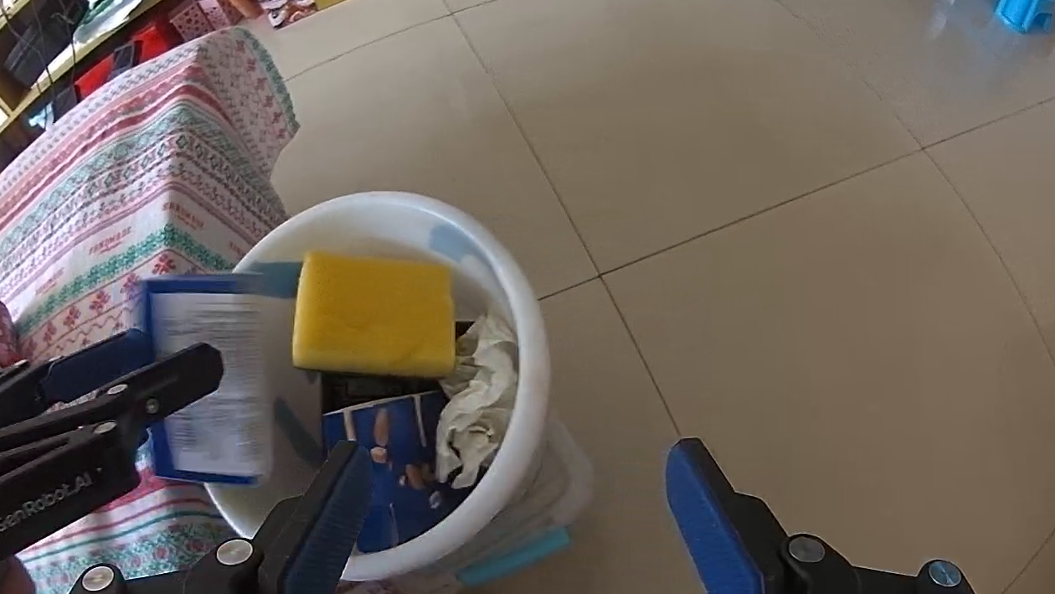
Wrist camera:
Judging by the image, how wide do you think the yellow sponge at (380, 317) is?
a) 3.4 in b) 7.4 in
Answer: a
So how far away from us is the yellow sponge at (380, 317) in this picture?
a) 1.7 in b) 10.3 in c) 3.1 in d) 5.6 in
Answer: b
